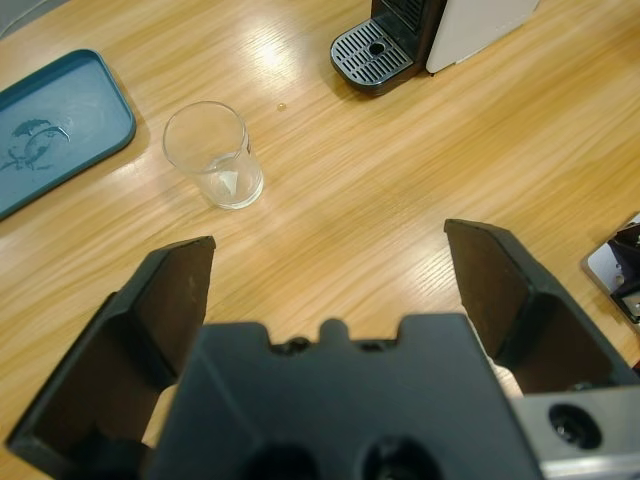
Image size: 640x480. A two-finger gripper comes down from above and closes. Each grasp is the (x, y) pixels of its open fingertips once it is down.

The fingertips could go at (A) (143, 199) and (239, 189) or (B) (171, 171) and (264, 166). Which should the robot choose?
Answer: B

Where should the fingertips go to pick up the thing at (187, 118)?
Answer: [[172, 177], [255, 130]]

